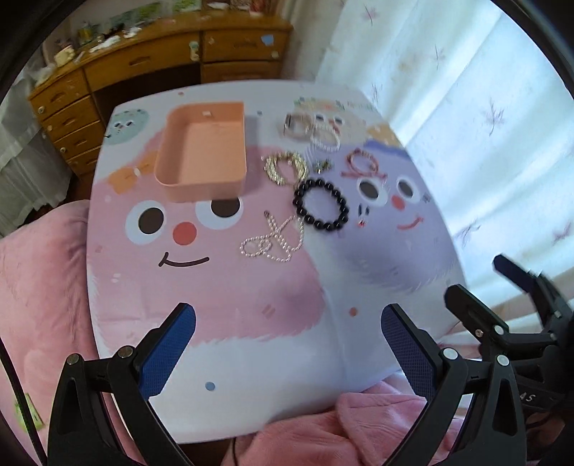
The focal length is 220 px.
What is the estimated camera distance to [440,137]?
33.7 centimetres

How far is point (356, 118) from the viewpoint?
0.446 metres

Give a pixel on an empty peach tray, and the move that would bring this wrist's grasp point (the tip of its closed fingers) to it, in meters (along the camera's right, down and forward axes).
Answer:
(205, 151), offset (-0.132, -0.185, 0.192)

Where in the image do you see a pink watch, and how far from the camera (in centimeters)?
(296, 125), 38.8 centimeters

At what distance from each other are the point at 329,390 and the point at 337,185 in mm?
312

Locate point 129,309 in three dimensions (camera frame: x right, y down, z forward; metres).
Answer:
(-0.202, 0.086, 0.223)

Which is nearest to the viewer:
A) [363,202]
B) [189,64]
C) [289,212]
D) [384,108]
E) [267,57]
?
[289,212]

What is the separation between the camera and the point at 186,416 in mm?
192

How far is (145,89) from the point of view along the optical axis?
0.610m

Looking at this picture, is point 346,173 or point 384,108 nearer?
point 346,173

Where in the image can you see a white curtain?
(466, 125)

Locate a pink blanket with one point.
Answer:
(43, 287)

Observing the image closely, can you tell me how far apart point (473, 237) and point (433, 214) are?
10.3 centimetres

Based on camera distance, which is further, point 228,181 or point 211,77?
point 211,77

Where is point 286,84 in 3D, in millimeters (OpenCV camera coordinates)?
(0, -391, 443)

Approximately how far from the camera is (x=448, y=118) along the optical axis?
293 mm

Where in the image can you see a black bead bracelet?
(321, 204)

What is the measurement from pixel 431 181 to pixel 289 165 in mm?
327

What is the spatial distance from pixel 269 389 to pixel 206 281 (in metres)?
0.158

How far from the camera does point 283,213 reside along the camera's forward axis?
12.35 inches

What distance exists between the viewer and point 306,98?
433 mm

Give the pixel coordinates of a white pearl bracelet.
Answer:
[325, 138]

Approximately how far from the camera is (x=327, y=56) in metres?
0.463
